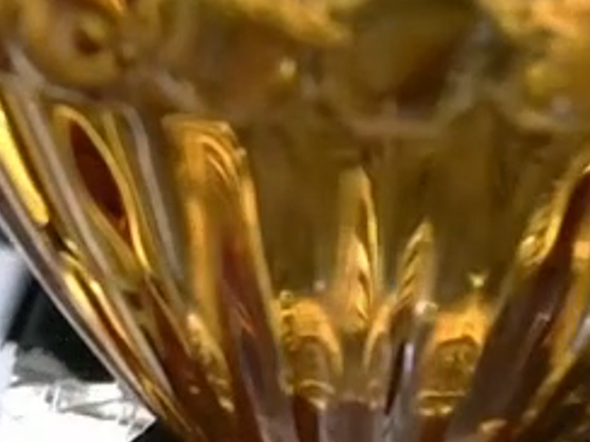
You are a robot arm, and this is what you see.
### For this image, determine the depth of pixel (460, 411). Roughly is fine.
3 inches

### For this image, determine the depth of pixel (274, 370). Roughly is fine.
3 inches

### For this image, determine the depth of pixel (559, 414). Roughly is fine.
3 inches

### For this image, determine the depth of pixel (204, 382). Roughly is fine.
3 inches

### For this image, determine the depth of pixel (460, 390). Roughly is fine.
3 inches

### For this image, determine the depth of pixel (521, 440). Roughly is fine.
3 inches

